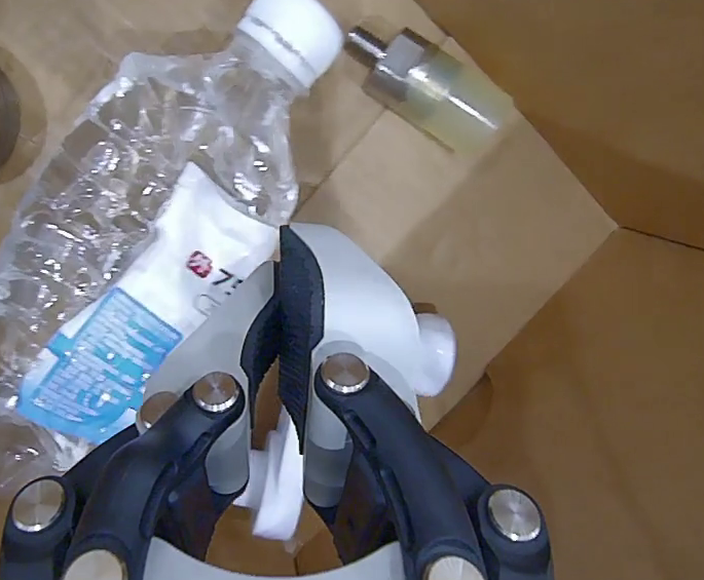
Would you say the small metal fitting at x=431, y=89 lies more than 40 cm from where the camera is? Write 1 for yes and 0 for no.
0
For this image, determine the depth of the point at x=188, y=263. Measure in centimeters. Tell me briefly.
The depth is 14.0 cm.
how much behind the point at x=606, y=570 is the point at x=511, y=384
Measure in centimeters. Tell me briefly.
6.8 cm more distance.
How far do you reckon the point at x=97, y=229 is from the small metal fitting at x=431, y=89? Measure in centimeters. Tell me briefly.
approx 11.7 cm
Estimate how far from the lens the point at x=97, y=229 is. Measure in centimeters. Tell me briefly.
13.5 cm from the camera.
